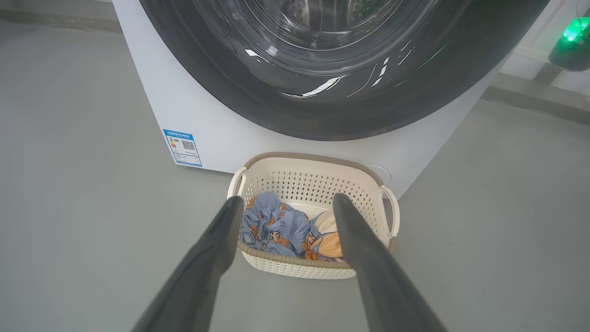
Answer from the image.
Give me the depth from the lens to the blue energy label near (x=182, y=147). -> Approximately 513 mm.
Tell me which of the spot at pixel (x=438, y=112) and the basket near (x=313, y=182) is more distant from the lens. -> The basket near (x=313, y=182).
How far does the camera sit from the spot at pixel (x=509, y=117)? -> Approximately 991 mm.
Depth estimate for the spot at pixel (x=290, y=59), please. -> Approximately 362 mm.
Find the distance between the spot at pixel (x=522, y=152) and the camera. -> Approximately 818 mm.
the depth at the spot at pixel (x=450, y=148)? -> Approximately 775 mm.
